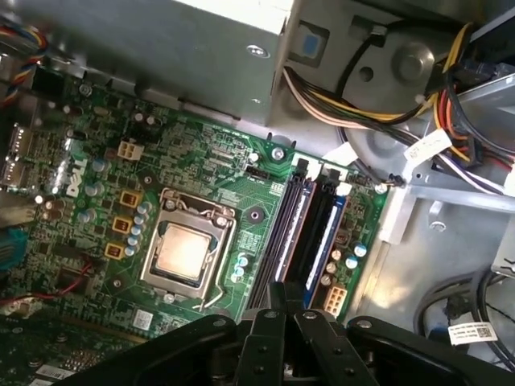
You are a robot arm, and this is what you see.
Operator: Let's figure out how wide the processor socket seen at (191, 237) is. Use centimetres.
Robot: The processor socket seen at (191, 237): about 5.0 centimetres.
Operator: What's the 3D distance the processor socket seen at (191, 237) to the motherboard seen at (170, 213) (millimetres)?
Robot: About 21 millimetres, straight-line.
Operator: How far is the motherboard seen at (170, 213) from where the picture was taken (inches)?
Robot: The depth is 8.3 inches.
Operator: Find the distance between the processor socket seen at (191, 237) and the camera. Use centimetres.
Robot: I'd say 21.0 centimetres.
